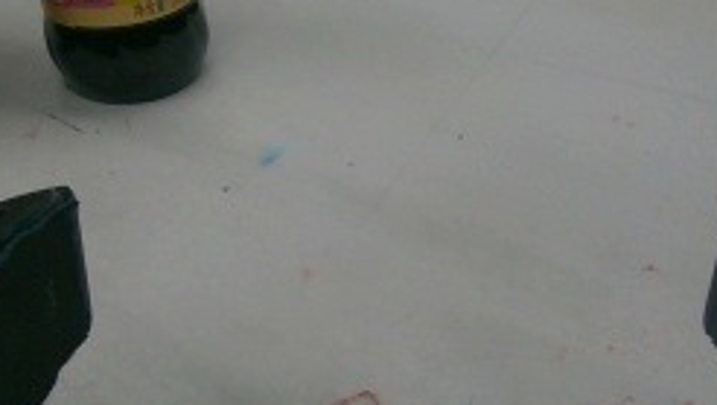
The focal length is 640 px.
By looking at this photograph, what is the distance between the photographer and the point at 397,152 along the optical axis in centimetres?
23.5

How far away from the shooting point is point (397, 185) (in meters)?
0.22

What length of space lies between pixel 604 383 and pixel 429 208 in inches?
3.02

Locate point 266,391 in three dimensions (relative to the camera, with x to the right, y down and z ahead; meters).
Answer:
(-0.023, 0.047, 0.157)

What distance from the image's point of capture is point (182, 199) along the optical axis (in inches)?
8.38

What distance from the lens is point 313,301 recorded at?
0.589 ft

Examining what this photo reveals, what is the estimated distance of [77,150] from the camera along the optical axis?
0.23 metres

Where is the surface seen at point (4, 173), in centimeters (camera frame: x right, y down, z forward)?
(-12.6, -1.0, 22.2)

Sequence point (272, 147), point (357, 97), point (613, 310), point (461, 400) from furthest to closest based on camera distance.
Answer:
point (357, 97) → point (272, 147) → point (613, 310) → point (461, 400)

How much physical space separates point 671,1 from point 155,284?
311 mm

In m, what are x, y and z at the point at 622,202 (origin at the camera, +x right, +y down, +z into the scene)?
(0.088, 0.000, 0.214)

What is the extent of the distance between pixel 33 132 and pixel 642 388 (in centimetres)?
22.6

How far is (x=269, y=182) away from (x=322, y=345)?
0.235 feet

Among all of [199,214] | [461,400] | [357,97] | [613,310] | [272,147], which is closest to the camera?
[461,400]

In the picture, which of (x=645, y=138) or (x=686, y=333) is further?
(x=645, y=138)

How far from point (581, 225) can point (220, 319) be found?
0.12m

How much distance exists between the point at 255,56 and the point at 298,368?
17.2 centimetres

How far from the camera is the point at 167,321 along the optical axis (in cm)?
17.3

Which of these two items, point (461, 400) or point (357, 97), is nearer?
point (461, 400)

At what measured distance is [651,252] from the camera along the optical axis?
0.645ft

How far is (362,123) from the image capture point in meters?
0.25

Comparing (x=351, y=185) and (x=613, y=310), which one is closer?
(x=613, y=310)

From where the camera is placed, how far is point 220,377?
0.16 meters
